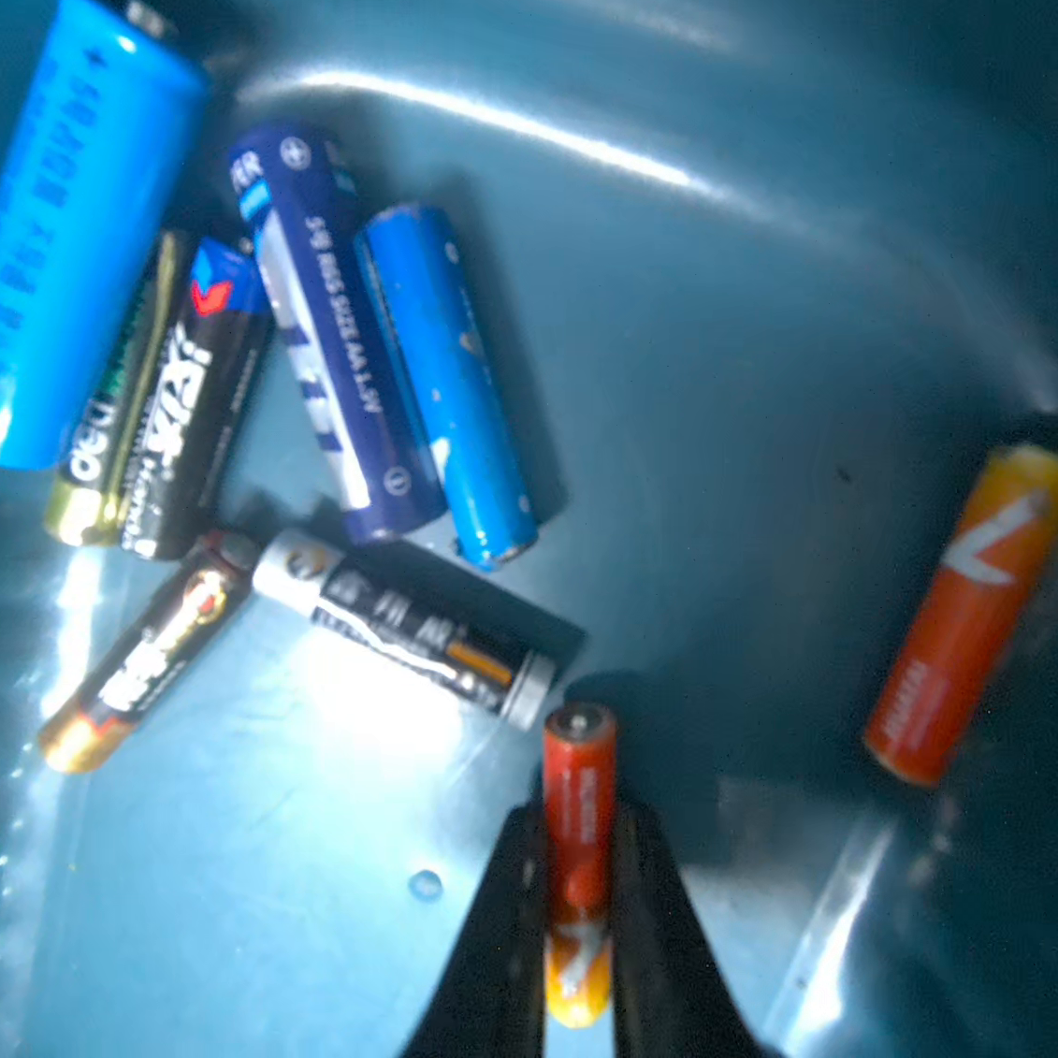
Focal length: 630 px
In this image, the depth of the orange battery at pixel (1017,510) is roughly 7.8 cm.
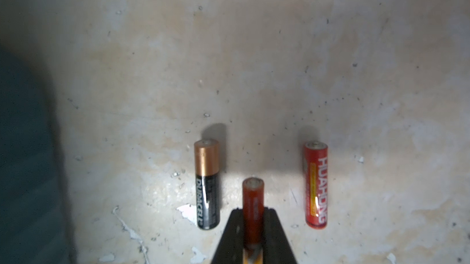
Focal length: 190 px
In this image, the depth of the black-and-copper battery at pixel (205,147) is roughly 10.4 cm.
